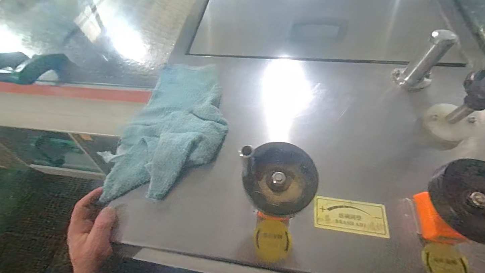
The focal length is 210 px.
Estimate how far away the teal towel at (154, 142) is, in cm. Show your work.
Edge pixels: (213, 64), (105, 203)
Actual size ≈ 36.1 cm
Size in pixels = sqrt((213 - 105)^2 + (203 - 64)^2) = 176 px
Depth = focal length * actual size / size in pixels = 210 * 36.1 / 176 = 43.1 cm
